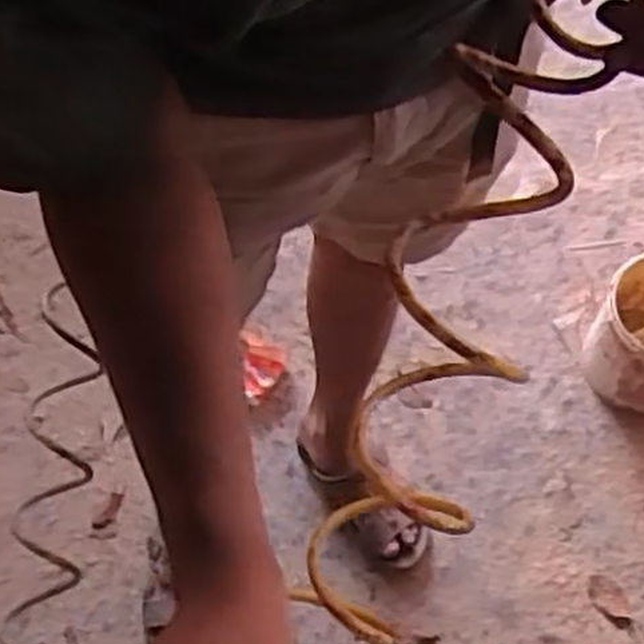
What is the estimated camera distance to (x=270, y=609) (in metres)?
0.441

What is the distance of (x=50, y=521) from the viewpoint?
4.559 ft

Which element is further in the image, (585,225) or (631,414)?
(585,225)

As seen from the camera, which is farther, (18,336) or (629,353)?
(18,336)

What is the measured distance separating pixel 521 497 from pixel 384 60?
971mm

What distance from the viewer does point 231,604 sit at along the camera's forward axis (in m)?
0.434

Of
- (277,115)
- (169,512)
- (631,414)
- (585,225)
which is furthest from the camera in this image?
(585,225)

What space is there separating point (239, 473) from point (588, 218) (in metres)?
1.314

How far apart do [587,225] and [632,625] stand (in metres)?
0.682

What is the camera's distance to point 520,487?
4.738 feet

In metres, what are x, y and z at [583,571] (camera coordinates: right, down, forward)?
(0.383, 0.365, 1.382)

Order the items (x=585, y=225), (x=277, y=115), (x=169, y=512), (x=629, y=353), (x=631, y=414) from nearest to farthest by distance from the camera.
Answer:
1. (x=169, y=512)
2. (x=277, y=115)
3. (x=629, y=353)
4. (x=631, y=414)
5. (x=585, y=225)

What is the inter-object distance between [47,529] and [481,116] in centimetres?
95.3

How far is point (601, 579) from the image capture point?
137.8 centimetres

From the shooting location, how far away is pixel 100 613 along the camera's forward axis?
130.4 cm

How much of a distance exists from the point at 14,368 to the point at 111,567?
373 millimetres

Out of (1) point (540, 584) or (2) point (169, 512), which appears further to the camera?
(1) point (540, 584)

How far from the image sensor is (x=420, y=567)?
137.5 cm

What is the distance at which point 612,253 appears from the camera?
64.29 inches

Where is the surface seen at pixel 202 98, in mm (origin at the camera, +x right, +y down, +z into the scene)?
(-70, -132, 577)

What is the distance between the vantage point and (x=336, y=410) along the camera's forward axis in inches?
49.88

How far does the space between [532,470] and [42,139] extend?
1.144m

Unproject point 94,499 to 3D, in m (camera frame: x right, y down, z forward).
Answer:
(-0.330, 0.257, 1.394)
